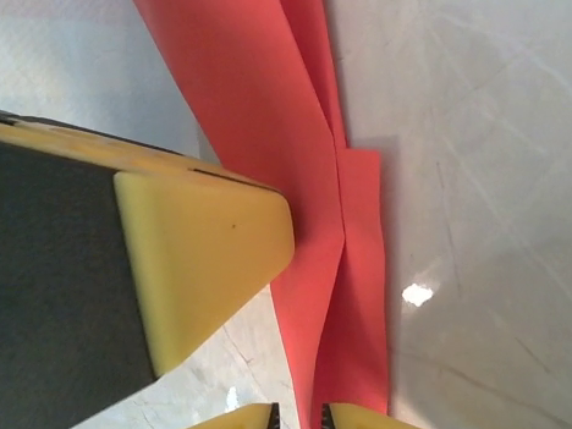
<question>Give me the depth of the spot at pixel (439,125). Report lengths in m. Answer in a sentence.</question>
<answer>I'd say 0.079 metres.</answer>
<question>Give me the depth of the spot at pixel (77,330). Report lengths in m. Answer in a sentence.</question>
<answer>I'd say 0.072 metres.</answer>
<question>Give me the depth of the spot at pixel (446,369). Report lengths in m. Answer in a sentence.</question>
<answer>I'd say 0.087 metres.</answer>
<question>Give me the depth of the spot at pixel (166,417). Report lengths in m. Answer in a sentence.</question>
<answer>I'd say 0.187 metres.</answer>
